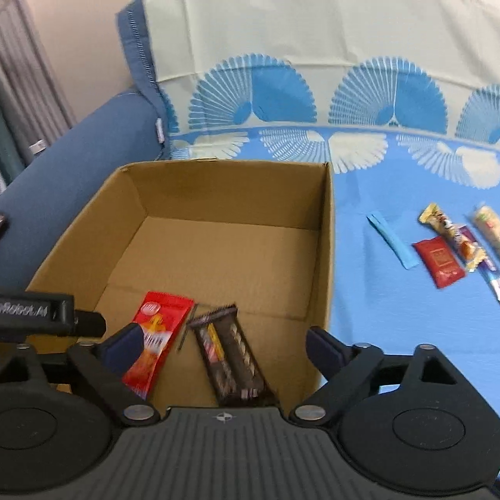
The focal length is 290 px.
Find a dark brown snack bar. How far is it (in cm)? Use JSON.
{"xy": [232, 365], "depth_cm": 25.1}
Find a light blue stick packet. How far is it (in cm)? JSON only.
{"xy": [393, 243], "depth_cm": 35.2}
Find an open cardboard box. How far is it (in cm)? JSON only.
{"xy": [228, 186], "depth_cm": 35.3}
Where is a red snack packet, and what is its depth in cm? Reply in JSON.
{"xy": [158, 334], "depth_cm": 29.4}
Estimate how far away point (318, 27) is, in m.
0.397
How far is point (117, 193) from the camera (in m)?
0.368
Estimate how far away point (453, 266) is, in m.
0.299
